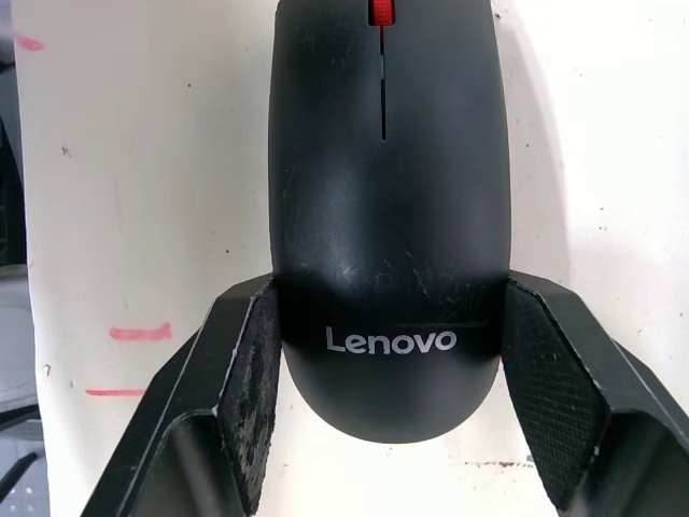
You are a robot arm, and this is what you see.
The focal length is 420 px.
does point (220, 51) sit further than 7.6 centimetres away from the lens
Yep.
